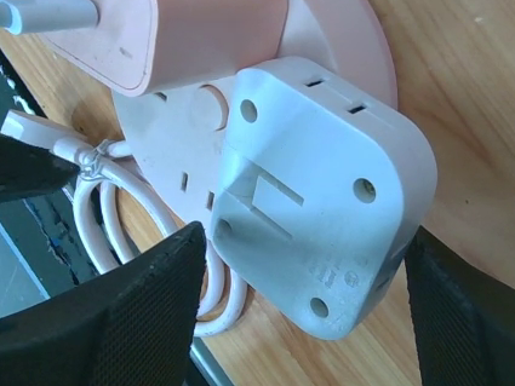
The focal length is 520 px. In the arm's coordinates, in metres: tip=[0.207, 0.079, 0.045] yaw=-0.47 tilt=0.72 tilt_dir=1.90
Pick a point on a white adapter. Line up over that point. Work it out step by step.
White adapter: at (327, 174)
Where the gripper would land: (304, 233)
Gap right in the picture ≈ 0.017 m
Gap up in the picture ≈ 0.028 m
Picture right, in the arm's axes = (cos(yaw), sin(yaw)) = (cos(-0.47), sin(-0.47)) = (0.892, -0.453)
Picture up, in the arm's axes = (-sin(yaw), cos(yaw)) = (0.453, 0.892)
Move = gap right × picture right + gap up × picture up = 0.017 × (0.892, -0.453) + 0.028 × (0.453, 0.892) = (0.028, 0.017) m
New position = tip + move = (0.207, 0.079) + (0.028, 0.017) = (0.235, 0.096) m
Distance to move = √(0.028² + 0.017²) = 0.033 m
Lined up before the move (within 0.02 m)? 0.033 ≥ 0.02, so no
